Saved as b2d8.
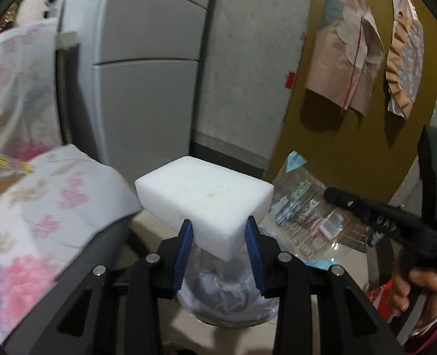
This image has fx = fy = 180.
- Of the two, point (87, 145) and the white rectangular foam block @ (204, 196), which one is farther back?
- point (87, 145)
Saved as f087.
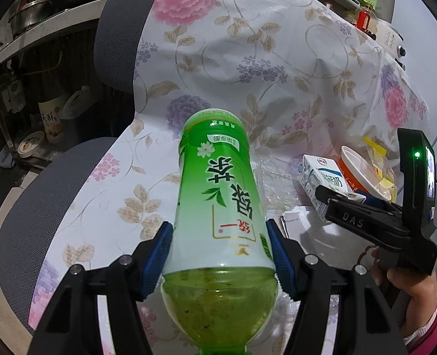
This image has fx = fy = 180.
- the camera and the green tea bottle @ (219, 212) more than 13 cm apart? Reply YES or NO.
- NO
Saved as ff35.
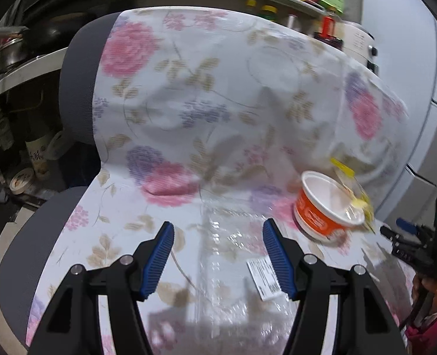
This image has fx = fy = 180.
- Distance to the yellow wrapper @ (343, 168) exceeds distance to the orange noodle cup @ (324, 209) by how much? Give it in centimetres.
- 4.8 cm
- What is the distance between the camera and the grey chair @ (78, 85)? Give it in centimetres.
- 22.1 cm
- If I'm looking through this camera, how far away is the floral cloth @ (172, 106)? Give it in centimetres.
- 25.3 cm
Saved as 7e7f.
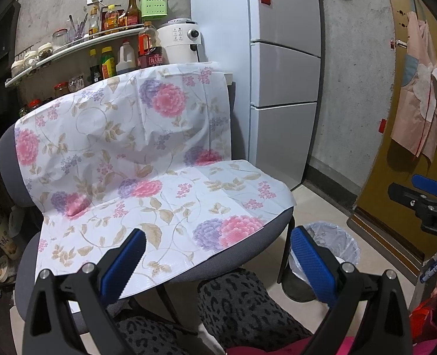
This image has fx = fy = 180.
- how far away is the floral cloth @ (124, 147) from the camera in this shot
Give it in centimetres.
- 47.8 cm
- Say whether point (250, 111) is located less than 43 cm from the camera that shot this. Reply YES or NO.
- NO
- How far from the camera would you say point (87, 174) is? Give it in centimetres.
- 42.8 cm
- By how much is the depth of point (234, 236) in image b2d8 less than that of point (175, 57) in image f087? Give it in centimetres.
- 12.0 cm
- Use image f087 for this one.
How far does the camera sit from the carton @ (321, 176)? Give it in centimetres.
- 21.3 cm
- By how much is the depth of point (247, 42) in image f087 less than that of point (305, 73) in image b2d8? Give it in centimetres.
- 35.0 cm
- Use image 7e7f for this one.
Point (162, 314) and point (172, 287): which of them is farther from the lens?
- point (172, 287)
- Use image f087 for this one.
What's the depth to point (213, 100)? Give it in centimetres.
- 26.9 cm
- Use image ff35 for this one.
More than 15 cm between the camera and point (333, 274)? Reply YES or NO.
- NO
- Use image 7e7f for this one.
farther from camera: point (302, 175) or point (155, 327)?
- point (302, 175)
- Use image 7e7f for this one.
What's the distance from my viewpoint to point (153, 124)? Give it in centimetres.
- 50.4 cm
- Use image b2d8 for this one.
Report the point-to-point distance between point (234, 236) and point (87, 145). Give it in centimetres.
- 61.8 cm
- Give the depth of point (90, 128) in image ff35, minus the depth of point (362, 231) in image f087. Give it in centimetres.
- 14.8 cm
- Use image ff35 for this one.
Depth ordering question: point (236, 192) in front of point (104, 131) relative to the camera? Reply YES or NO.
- NO
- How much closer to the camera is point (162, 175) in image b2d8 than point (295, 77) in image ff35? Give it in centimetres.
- 9.4 cm
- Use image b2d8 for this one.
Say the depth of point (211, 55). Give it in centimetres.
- 73.2 cm
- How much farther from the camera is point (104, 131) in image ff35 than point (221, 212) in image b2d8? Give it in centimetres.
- 15.2 cm
